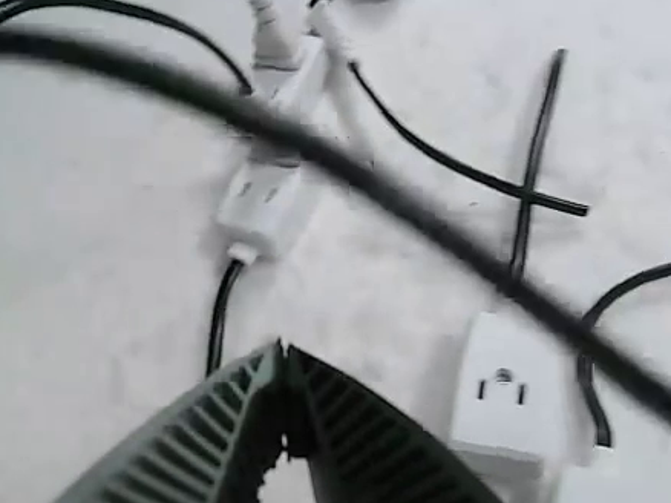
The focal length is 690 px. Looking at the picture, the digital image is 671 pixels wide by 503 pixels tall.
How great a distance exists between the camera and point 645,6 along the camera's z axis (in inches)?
12.07

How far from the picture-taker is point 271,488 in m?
0.235

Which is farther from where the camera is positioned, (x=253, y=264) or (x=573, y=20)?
(x=573, y=20)

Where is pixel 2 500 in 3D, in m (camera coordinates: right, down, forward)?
(-0.122, 0.091, 0.255)

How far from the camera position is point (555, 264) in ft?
0.832

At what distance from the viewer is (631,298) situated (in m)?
0.241

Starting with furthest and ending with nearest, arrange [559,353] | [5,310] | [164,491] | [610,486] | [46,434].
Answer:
[5,310]
[46,434]
[559,353]
[610,486]
[164,491]

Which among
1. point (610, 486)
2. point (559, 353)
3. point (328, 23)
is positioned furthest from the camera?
point (328, 23)

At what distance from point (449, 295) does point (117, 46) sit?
0.237 metres

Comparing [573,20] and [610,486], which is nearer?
[610,486]

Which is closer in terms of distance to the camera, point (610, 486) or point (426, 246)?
point (610, 486)

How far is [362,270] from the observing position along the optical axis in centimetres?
27.0

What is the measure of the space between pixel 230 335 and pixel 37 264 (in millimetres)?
104

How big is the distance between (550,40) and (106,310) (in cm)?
22.6

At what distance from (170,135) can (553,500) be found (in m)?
0.230

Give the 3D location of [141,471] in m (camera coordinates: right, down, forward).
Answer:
(-0.025, 0.029, 0.091)

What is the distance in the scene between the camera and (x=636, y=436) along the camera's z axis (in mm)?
219

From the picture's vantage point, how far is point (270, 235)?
27.4cm

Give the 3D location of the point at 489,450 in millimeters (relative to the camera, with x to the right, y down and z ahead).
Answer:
(45, 58, 203)

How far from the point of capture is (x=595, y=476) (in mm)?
203

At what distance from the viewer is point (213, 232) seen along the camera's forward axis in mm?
296

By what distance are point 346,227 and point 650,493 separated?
14.0 centimetres

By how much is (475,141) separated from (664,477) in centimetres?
14.3
